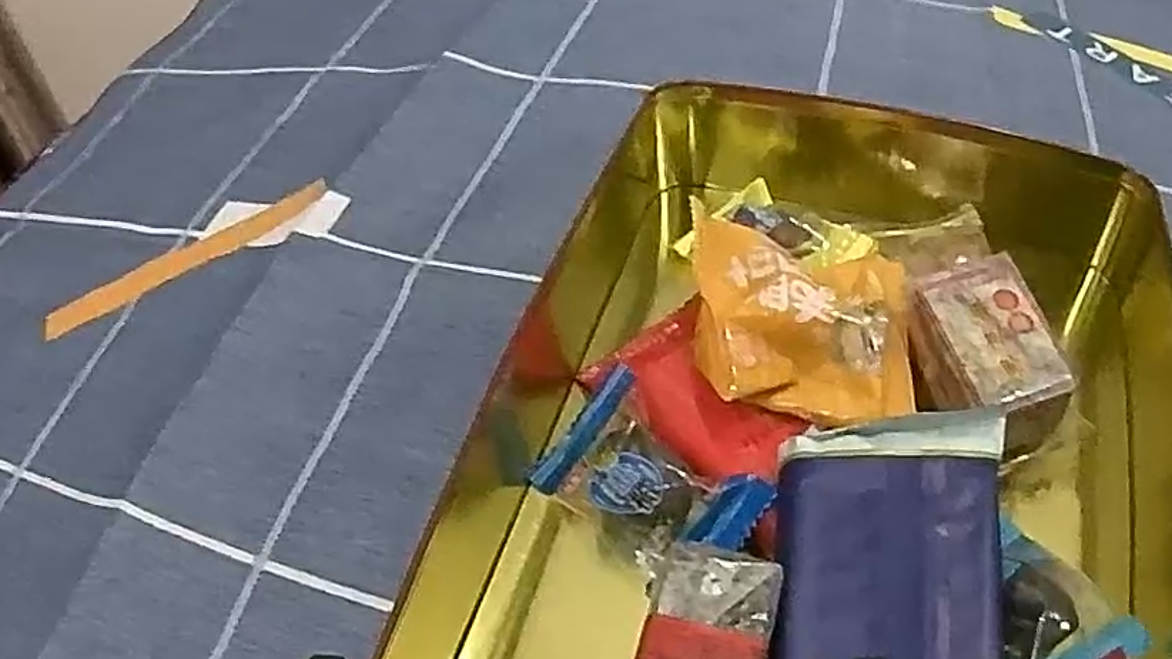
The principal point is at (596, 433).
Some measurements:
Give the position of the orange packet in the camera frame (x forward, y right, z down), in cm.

(22.6, 5.2, -2.9)

